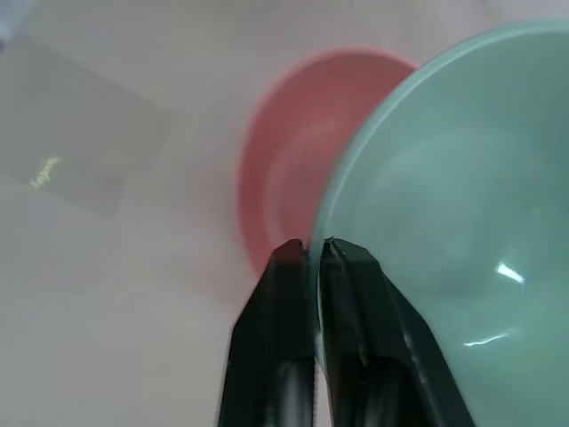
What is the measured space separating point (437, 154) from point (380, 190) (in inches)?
0.86

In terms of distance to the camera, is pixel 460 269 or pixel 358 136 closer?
pixel 358 136

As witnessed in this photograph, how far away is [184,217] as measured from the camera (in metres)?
0.19

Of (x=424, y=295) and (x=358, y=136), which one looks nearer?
(x=358, y=136)

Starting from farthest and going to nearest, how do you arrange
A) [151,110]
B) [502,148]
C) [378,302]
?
[151,110], [502,148], [378,302]

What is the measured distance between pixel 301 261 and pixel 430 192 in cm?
6.5

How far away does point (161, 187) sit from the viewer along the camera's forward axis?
0.603 ft

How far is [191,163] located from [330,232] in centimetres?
11.5

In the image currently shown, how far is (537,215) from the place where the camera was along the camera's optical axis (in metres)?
0.13

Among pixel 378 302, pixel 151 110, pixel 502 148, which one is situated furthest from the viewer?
pixel 151 110

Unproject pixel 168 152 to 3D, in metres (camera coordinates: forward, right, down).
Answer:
(0.186, -0.059, -0.032)

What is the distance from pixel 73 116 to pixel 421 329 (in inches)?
7.32

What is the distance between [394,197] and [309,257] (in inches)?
1.90

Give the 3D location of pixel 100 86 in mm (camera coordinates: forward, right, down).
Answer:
(181, -93, -66)

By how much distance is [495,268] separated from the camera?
0.13 meters

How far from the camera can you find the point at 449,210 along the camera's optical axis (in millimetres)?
120

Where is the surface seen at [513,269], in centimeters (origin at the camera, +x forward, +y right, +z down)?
(13.0, 8.7, 2.1)

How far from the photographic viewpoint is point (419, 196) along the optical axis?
11.9 centimetres

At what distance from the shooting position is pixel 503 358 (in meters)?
0.13

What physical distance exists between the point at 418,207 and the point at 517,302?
5.7 centimetres

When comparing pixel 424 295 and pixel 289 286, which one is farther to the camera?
pixel 424 295

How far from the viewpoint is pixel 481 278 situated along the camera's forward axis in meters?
0.13

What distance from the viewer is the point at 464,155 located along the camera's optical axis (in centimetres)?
11.6
